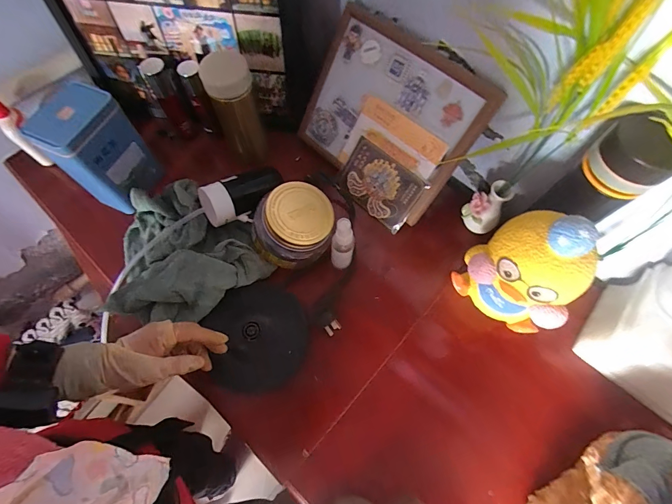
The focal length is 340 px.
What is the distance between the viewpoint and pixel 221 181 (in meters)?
0.522

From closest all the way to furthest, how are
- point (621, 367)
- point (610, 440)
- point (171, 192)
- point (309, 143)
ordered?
point (610, 440) < point (621, 367) < point (171, 192) < point (309, 143)

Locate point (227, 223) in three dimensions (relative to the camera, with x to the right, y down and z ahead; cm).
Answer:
(-17.3, -4.6, 54.1)

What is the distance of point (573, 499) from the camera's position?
15.40 inches

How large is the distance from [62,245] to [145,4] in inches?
26.99

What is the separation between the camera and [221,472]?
940mm

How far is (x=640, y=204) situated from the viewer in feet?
1.458

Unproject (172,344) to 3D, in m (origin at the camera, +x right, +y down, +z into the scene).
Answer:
(-0.190, 0.107, 0.393)

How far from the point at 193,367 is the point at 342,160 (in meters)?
0.397

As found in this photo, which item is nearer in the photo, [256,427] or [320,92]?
[256,427]

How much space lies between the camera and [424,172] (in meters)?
0.519

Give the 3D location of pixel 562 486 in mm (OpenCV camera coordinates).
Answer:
(275, 285, 410)

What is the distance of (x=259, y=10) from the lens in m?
0.503

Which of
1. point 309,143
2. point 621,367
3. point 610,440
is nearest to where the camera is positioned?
point 610,440

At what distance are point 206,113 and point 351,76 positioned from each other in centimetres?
26.2

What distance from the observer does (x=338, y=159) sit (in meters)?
0.593

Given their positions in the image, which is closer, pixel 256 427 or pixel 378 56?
pixel 256 427

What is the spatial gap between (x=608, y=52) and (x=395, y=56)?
27.9 centimetres

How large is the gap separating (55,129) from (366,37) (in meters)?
0.459

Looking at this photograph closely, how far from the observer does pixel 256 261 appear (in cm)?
49.8

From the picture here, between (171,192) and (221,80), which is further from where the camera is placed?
(171,192)

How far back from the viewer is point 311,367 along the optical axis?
0.494 metres

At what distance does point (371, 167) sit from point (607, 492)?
491 millimetres
